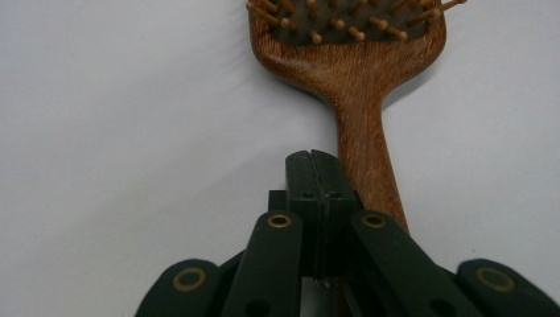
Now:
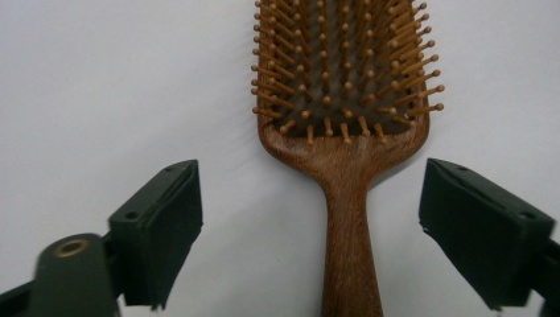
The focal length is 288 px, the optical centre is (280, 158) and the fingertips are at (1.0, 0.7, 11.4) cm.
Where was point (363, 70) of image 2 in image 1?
out of view
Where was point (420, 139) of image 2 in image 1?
[438, 45]
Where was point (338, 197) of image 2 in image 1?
[349, 107]
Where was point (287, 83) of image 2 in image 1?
out of view
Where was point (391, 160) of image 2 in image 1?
[407, 68]
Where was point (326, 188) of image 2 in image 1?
[335, 99]
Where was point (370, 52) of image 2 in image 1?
out of view
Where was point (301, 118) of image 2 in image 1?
[304, 20]
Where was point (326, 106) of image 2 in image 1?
[333, 4]
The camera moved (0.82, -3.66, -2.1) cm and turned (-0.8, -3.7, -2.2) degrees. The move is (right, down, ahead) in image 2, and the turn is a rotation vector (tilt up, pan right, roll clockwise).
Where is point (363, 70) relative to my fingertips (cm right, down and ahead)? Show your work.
In image 1: out of view, so can't triangulate
Depth by eye ≈ 13.2 cm
Right of the camera = (x - centre x) · depth / focal length = (363 - 280) · 13.2 / 288 = 3.8 cm
Down from the camera = (y - centre y) · depth / focal length = (70 - 158) · 13.2 / 288 = -4.0 cm
From the fingertips = (right, down, depth) - fingertips = (3.8, -4.0, 13.2) - (1.0, 0.7, 11.4) = (2.8, -4.7, 1.8) cm
Is that point where the fingertips would close? no
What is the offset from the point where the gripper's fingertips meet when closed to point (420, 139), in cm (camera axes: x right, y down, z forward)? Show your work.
In image 1: (438, 45)
Lens distortion: small
Corrected for the turn = (438, 45) rotated by (0.8, 3.7, 2.2) degrees = (469, 43)
Shift in y = 43 - 139 = -96 px
Pixels from centre = 43 - 158 = -115 px
Depth = (focal length · move down - pixels from centre · move ahead) / shift = (288 · (-3.66) - (-115) · (-2.1)) / (-96) = (-1054.08 - 241.5) / (-96) = -1295.58 / (-96) = 13.5 cm
Right of the camera = (x - centre x) · depth / focal length = (420 - 280) · 13.5 / 288 = 6.6 cm
Down from the camera = (y - centre y) · depth / focal length = (139 - 158) · 13.5 / 288 = -0.9 cm
From the fingertips = (right, down, depth) - fingertips = (6.6, -0.9, 13.5) - (1.0, 0.7, 11.4) = (5.6, -1.6, 2.1) cm
Is that point where the fingertips would close? no
